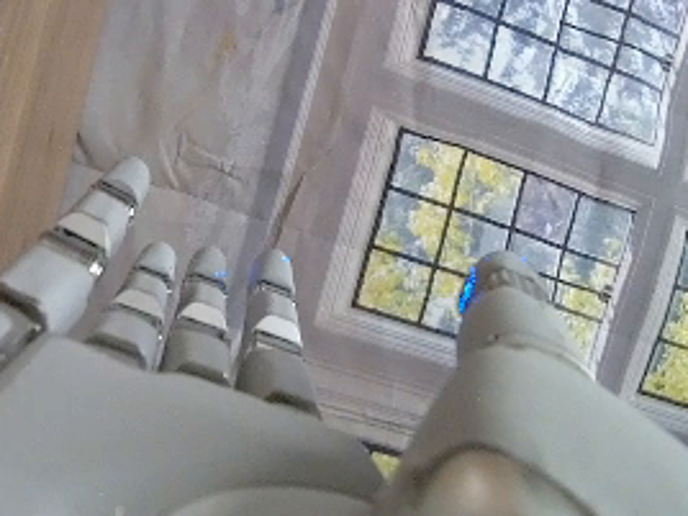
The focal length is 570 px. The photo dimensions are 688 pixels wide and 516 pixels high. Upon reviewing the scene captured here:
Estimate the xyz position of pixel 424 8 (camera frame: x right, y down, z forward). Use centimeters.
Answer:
(7.1, -22.0, 56.4)

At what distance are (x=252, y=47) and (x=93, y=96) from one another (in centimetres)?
15.5

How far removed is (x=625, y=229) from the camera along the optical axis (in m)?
0.651

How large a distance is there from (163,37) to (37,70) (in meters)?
0.190

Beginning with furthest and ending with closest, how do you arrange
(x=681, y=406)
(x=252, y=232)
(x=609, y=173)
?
(x=681, y=406) → (x=609, y=173) → (x=252, y=232)

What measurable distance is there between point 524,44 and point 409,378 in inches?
12.68

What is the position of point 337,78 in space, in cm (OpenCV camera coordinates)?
(-1.1, -15.7, 54.3)

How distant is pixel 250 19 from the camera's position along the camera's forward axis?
52.3 cm

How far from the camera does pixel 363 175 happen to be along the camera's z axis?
0.553 m

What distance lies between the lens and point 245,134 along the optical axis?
1.720 feet

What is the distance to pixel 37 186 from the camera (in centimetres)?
39.4

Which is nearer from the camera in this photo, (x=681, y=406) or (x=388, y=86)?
(x=388, y=86)

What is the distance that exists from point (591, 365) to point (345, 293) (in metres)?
0.277

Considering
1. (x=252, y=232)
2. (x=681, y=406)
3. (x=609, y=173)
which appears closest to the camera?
(x=252, y=232)

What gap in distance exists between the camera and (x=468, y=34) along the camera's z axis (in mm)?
578

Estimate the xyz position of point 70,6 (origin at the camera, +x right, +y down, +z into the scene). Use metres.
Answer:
(-0.197, -0.168, 0.377)

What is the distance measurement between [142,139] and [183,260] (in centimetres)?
11.1

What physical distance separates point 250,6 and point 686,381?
22.97 inches

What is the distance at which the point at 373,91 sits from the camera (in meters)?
0.552

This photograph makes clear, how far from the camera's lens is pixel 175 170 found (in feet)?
1.678

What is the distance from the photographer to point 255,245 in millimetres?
530

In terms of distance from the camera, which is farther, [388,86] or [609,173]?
[609,173]
